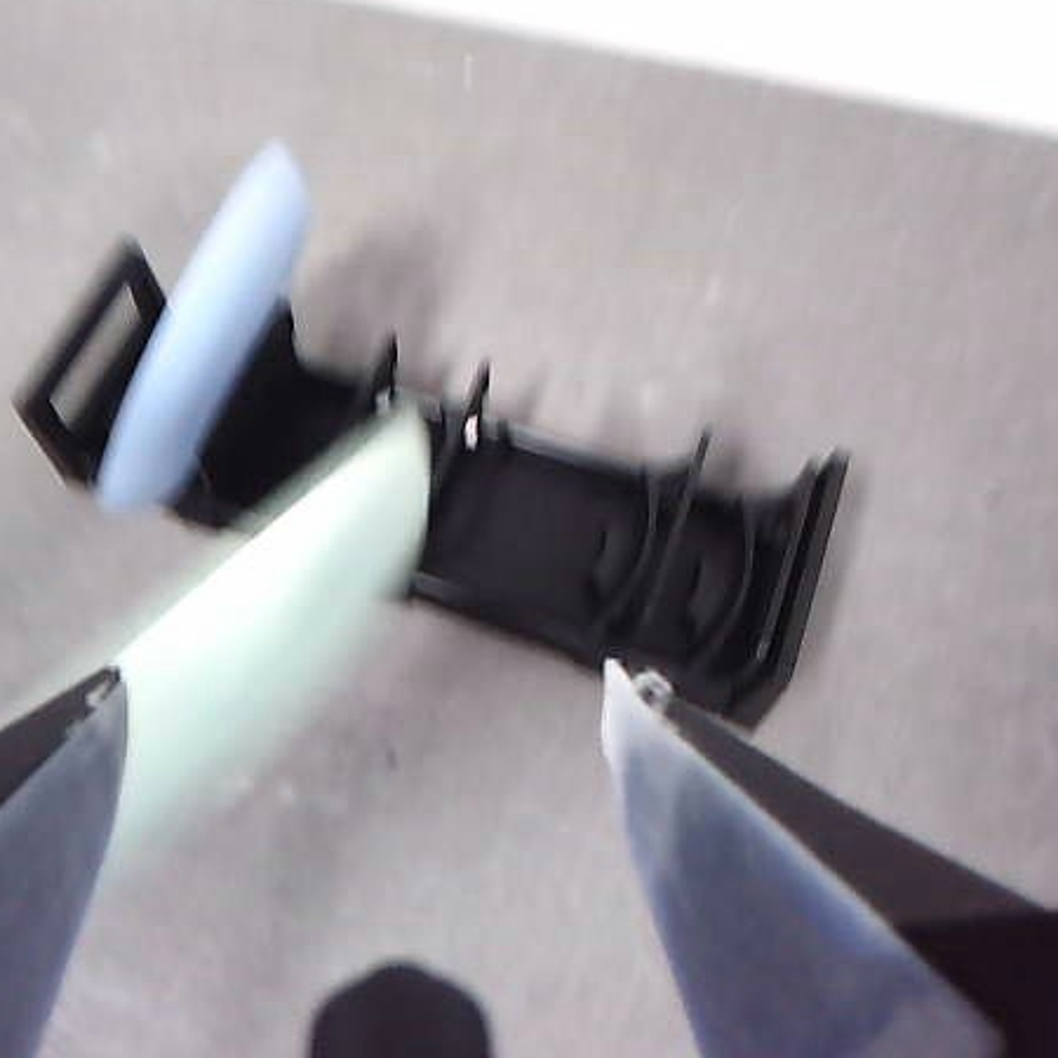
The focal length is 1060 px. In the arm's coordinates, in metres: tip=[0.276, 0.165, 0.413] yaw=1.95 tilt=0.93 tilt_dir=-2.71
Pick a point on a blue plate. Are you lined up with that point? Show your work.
Blue plate: at (205, 330)
Spot straight below the gripper: (432, 1023)
Error right in the image: about -0.091 m
Error up in the image: about 0.247 m
Image right, in the arm's axes = (cos(yaw), sin(yaw)) = (cos(1.95), sin(1.95)) = (-0.370, 0.929)
Image up, in the arm's axes = (-sin(yaw), cos(yaw)) = (-0.929, -0.370)
Move = error right * image right + error up * image up = -0.091 * (-0.370, 0.929) + 0.247 * (-0.929, -0.370) = (-0.196, -0.176) m
Goal = tip + move = (0.276, 0.165) + (-0.196, -0.176) = (0.080, -0.011) m
Length of the move = sqrt((-0.196)^2 + (-0.176)^2) = 0.263 m
Lined up (within 0.02 m)? 0.263 >= 0.02, so no
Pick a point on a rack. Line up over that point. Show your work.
Rack: at (626, 551)
Spot straight below the gripper: (432, 1023)
Error right in the image: about 0.105 m
Error up in the image: about 0.218 m
Image right, in the arm's axes = (cos(yaw), sin(yaw)) = (cos(1.95), sin(1.95)) = (-0.370, 0.929)
Image up, in the arm's axes = (-sin(yaw), cos(yaw)) = (-0.929, -0.370)
Move = error right * image right + error up * image up = 0.105 * (-0.370, 0.929) + 0.218 * (-0.929, -0.370) = (-0.241, 0.017) m
Goal = tip + move = (0.276, 0.165) + (-0.241, 0.017) = (0.035, 0.182) m
Length of the move = sqrt((-0.241)^2 + 0.017^2) = 0.242 m
Lined up before the move (within 0.02 m)? 0.242 >= 0.02, so no
